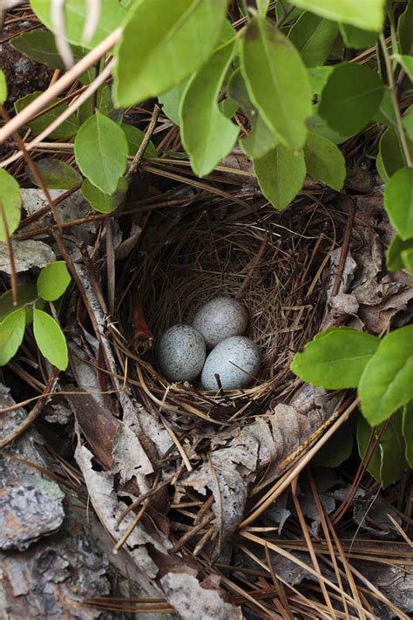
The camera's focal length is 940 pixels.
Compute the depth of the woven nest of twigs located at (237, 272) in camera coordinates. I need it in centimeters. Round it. roughly 31 centimetres
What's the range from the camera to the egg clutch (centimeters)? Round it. roughly 31 centimetres
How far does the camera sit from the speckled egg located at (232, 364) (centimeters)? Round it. roughly 29 centimetres
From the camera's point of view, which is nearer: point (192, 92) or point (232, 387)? point (192, 92)
